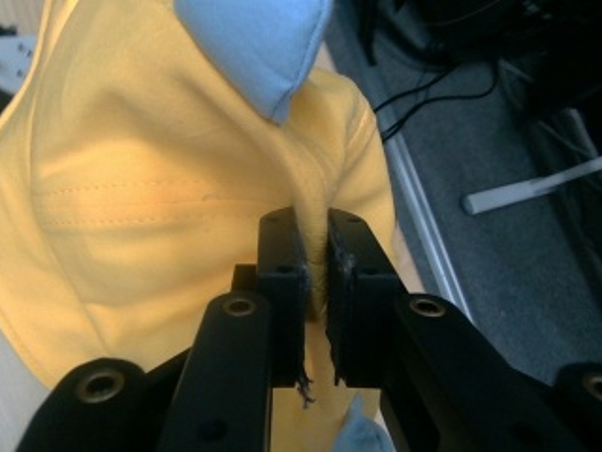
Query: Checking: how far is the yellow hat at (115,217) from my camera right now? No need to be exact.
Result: 5 inches
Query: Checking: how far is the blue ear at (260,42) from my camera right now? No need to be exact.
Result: 3 inches
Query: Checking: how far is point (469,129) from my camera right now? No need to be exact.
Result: 62 inches
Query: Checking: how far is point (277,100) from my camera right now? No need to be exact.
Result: 4 inches
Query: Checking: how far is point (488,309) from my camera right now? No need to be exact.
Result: 54 inches
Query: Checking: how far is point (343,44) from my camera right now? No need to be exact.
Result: 56 inches
